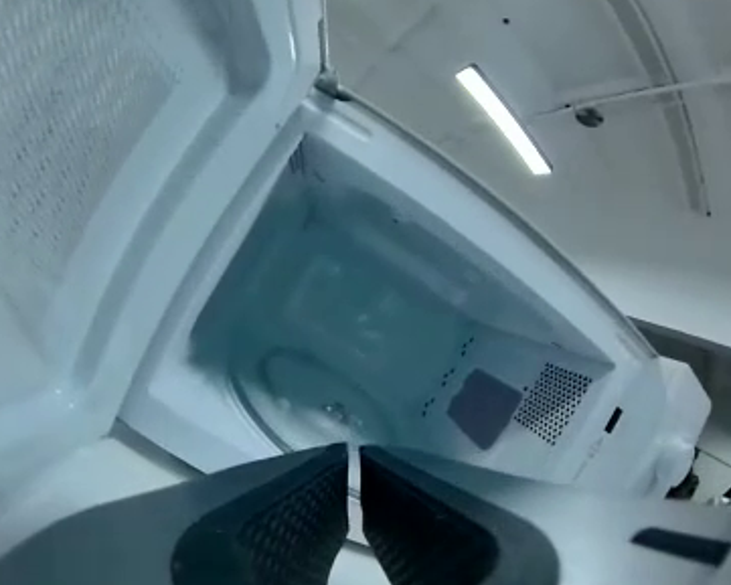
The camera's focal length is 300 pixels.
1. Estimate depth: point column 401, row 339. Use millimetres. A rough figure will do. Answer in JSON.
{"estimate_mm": 422}
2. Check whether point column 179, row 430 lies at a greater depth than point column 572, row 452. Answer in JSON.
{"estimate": false}
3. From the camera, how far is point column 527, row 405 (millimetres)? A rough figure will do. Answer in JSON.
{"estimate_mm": 260}
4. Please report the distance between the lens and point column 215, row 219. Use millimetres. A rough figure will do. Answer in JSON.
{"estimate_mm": 133}
